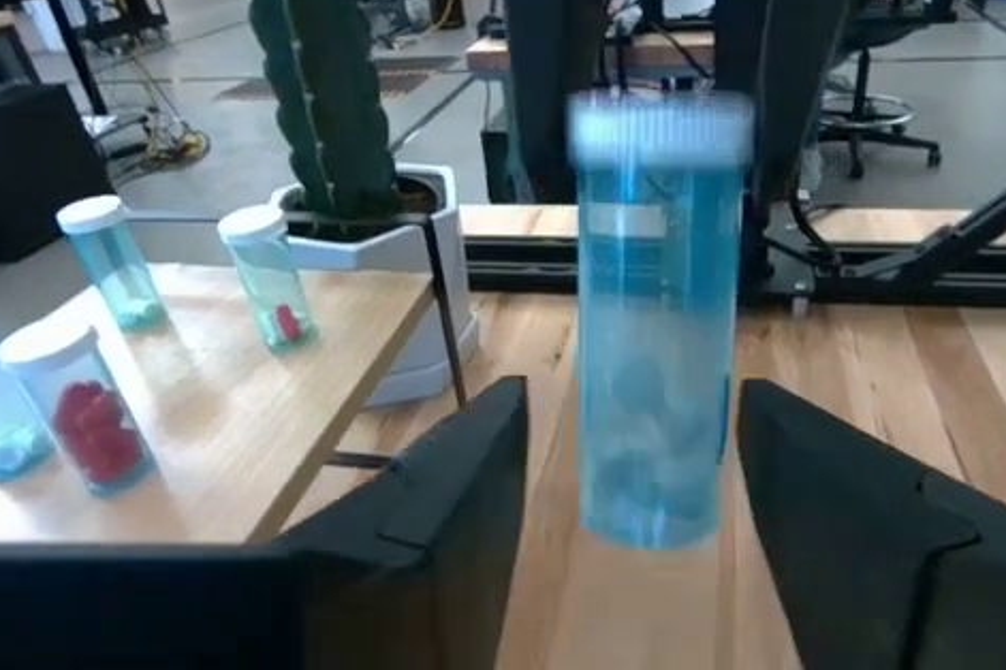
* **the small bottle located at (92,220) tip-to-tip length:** 2.6 in
